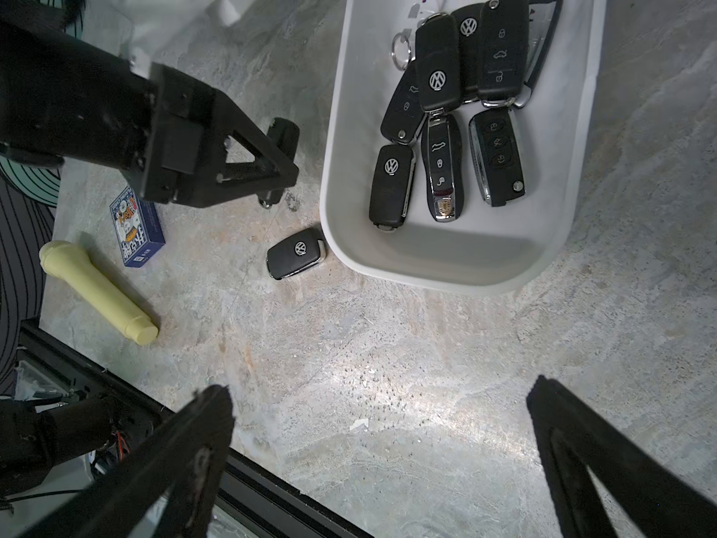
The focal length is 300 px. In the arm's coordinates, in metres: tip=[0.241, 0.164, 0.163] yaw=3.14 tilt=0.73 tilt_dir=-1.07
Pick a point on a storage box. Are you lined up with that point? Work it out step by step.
Storage box: at (334, 140)
Where the gripper would land, going straight down: (460, 367)
Offset right in the image ≈ -0.078 m
Offset up in the image ≈ 0.161 m
Image right, in the arm's axes = (cos(yaw), sin(yaw)) = (cos(3.14), sin(3.14)) = (-1.000, 0.002)
Image up, in the arm's axes = (-sin(yaw), cos(yaw)) = (-0.002, -1.000)
Move = offset right × image right + offset up × image up = -0.078 × (-1.000, 0.002) + 0.161 × (-0.002, -1.000) = (0.078, -0.161) m
New position = tip + move = (0.241, 0.164) + (0.078, -0.161) = (0.319, 0.003) m
Distance to move = √(0.078² + (-0.161)²) = 0.179 m
Lined up (within 0.02 m)? 0.179 ≥ 0.02, so no
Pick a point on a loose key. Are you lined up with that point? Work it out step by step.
Loose key: at (295, 253)
Where the gripper would land, going straight down: (460, 367)
Offset right in the image ≈ -0.154 m
Offset up in the image ≈ 0.094 m
Image right, in the arm's axes = (cos(yaw), sin(yaw)) = (cos(3.14), sin(3.14)) = (-1.000, 0.002)
Image up, in the arm's axes = (-sin(yaw), cos(yaw)) = (-0.002, -1.000)
Move = offset right × image right + offset up × image up = -0.154 × (-1.000, 0.002) + 0.094 × (-0.002, -1.000) = (0.154, -0.094) m
New position = tip + move = (0.241, 0.164) + (0.154, -0.094) = (0.395, 0.070) m
Distance to move = √(0.154² + (-0.094)²) = 0.180 m
Lined up (within 0.02 m)? 0.180 ≥ 0.02, so no
